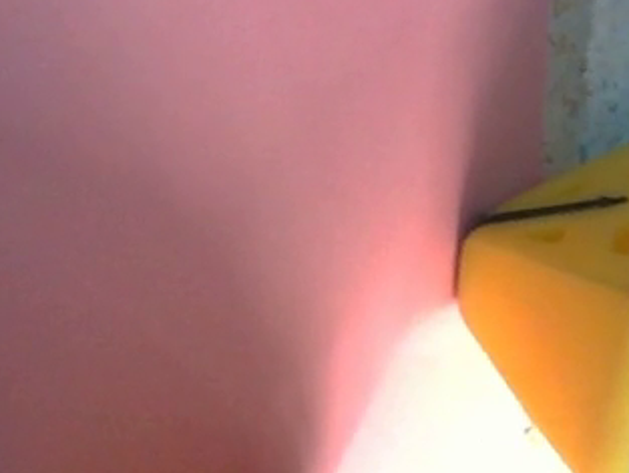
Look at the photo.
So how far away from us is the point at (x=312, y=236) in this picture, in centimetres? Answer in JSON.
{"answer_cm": 9.4}
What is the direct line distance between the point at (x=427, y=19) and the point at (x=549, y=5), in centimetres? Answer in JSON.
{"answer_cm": 2.4}
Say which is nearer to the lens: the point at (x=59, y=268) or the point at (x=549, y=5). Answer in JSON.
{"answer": "point at (x=59, y=268)"}
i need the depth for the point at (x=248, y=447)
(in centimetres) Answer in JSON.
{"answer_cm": 10.2}
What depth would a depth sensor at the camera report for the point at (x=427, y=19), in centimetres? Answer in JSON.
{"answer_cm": 9.3}
